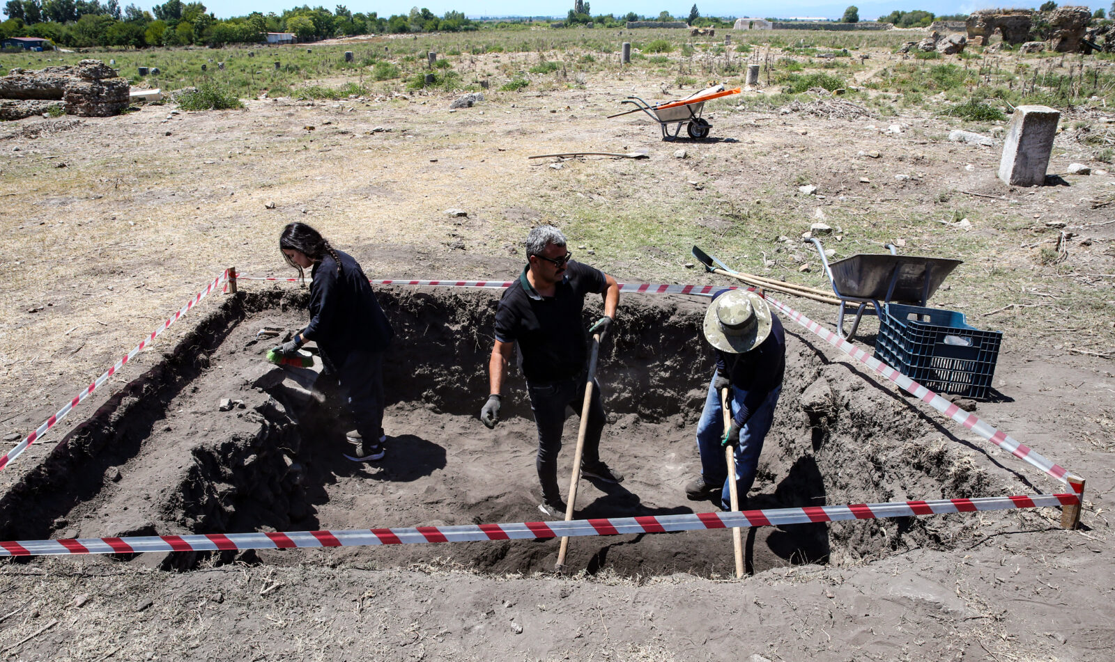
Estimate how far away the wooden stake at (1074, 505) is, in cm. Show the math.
Edge pixels: (1076, 475), (1068, 529)
True size ~ 29.9 cm
Size in the image = sqrt((1076 - 1068)**2 + (529 - 475)**2) = 55 px
Focal length ~ 630 px
Distance = focal length * true size / size in the image = 630 * 29.9 / 55 = 342.5 cm
